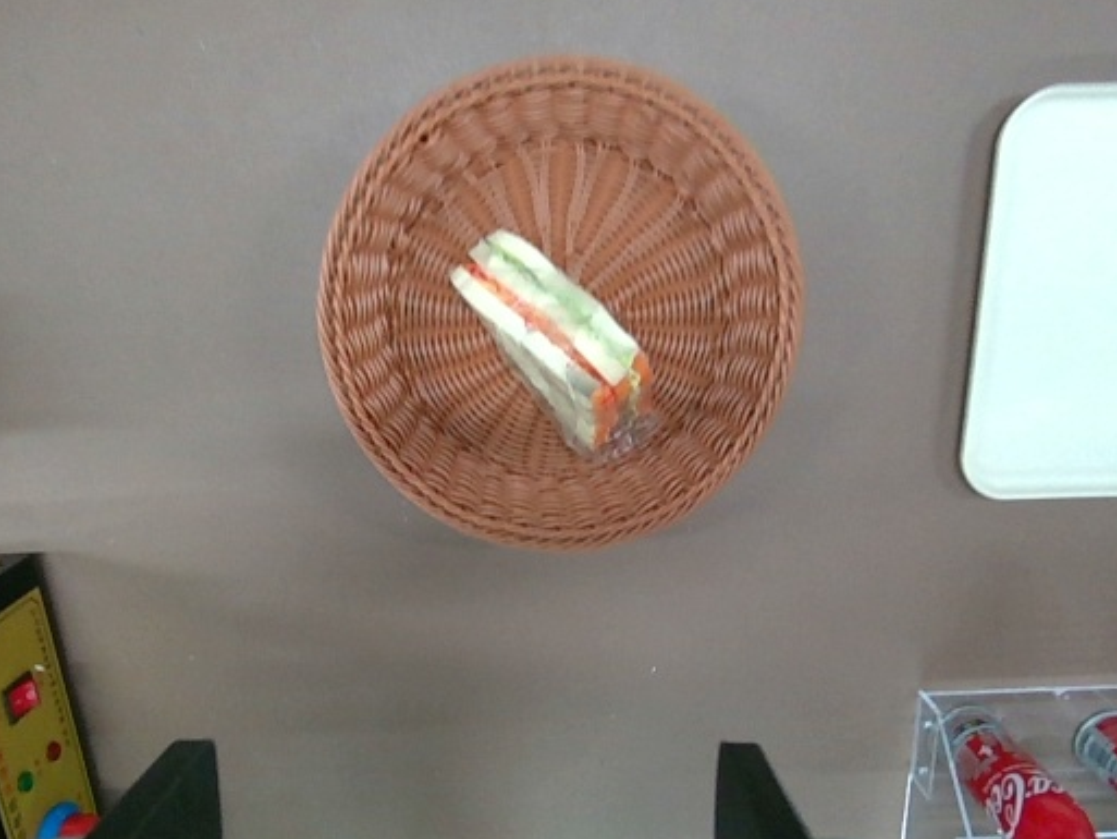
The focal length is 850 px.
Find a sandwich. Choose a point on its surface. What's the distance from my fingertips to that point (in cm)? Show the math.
Where the fingertips would meet: pixel (474, 755), depth ≈ 16.3 cm
Sandwich: pixel (549, 341), depth ≈ 46.8 cm
Ahead = object depth − fingertip depth = 46.8 − 16.3 = 30.5 cm
Right of the fingertips ≈ 1.9 cm
Down from the fingertips ≈ -13.2 cm
Straight-line distance = √(ahead² + right² + down²) = √(30.5² + 1.9² + (-13.2)²) = 33.3 cm
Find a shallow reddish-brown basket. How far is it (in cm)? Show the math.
Location: (393, 419)
Edges: (560, 57), (560, 548)
Span in pixels = 548 − 57 = 491 px
Physical span ≈ 29.0 cm
Depth = focal length × physical span ÷ span in pixels = 850 × 29.0 ÷ 491 = 50.2 cm
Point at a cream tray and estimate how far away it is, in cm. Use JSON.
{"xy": [1109, 299], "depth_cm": 55.5}
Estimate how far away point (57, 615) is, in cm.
62.3
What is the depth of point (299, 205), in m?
0.54
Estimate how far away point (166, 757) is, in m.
0.14
